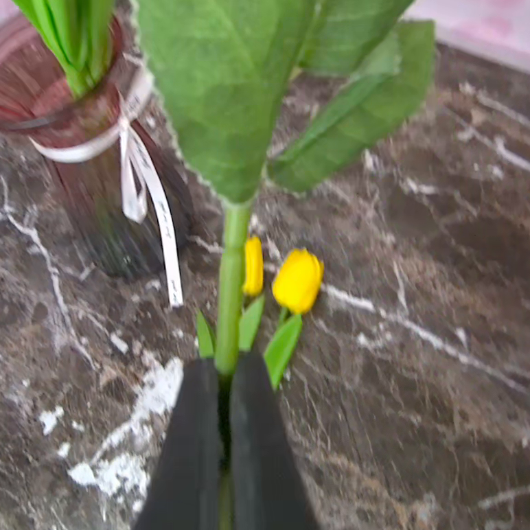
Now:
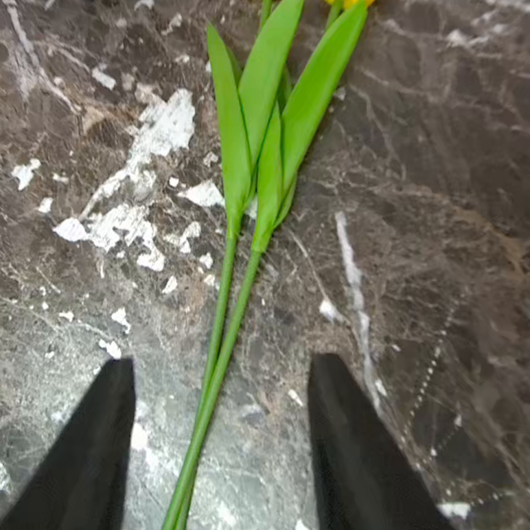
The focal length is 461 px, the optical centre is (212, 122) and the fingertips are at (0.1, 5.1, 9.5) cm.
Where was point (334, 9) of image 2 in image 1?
[284, 311]
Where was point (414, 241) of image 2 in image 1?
[335, 502]
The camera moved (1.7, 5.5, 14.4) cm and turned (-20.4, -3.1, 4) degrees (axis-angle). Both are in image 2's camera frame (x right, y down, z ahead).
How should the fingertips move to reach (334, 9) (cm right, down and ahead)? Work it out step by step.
In image 1: (284, 311)
Lens distortion: small, but non-square pixels can throw off triangulation
Estimated depth ≈ 24.2 cm
Right of the camera ≈ 6.4 cm
Down from the camera ≈ -5.5 cm
Offset = (right, down, depth) − fingertips = (6.4, -5.5, 24.2) − (0.1, 5.1, 9.5) = (6.3, -10.6, 14.7) cm
Is that point where the fingertips would close? no
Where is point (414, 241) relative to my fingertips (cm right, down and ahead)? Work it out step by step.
In image 1: (335, 502)
Lens distortion: small
With the camera's turn undone = (335, 502) rotated by (20.4, 3.1, -4) degrees = (354, 277)
Disparity in x = 354 − 414 = -60 px
Pixels from centre = 354 − 212 = 142 px
Depth = (focal length × move right − pixels from centre × move ahead) ÷ disparity = (461 × 1.7 − 142 × 14.4) ÷ (-60) = (783.7 − 2044.8) ÷ (-60) = -1261.1 ÷ (-60) = 21.0 cm
Right of the camera ≈ 9.2 cm
Down from the camera ≈ 5.0 cm
Offset = (right, down, depth) − fingertips = (9.2, 5.0, 21.0) − (0.1, 5.1, 9.5) = (9.1, -0.1, 11.5) cm
Is that point where the fingertips would close? no
